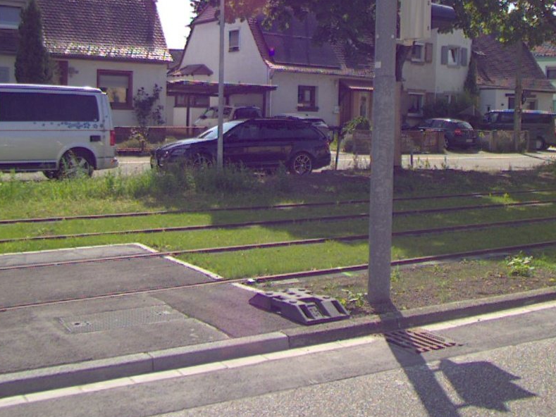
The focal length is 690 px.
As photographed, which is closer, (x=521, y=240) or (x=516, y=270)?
(x=516, y=270)

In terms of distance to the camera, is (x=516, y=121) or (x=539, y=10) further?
(x=516, y=121)

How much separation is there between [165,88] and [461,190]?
21.1 metres

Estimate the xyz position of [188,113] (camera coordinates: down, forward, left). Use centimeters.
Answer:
(-489, 3689, 481)

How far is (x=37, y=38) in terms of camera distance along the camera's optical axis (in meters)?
23.4

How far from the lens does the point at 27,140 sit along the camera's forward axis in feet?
45.3

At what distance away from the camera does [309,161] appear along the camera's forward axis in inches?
686

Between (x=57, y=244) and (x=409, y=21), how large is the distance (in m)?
4.78

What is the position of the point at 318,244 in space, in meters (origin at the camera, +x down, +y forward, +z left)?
(0.41, 8.65, -0.49)

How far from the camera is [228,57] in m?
34.7

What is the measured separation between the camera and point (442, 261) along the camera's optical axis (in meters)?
7.84

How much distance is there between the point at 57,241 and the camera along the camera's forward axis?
8201 mm

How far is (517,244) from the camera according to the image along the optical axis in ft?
29.9

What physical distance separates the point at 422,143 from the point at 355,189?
17786 millimetres

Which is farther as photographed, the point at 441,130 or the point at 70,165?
the point at 441,130

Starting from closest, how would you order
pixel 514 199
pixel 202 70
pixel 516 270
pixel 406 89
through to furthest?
pixel 516 270 → pixel 514 199 → pixel 202 70 → pixel 406 89

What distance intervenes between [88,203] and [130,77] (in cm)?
1855

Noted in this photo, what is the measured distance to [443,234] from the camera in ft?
31.8

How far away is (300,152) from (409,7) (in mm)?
11460

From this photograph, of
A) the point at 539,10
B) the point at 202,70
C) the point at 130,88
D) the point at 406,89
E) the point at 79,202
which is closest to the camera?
the point at 79,202

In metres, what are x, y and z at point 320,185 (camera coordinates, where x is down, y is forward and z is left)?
(-0.49, 15.00, -0.90)

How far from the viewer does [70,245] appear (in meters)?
7.97

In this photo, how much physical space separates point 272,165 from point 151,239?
641cm
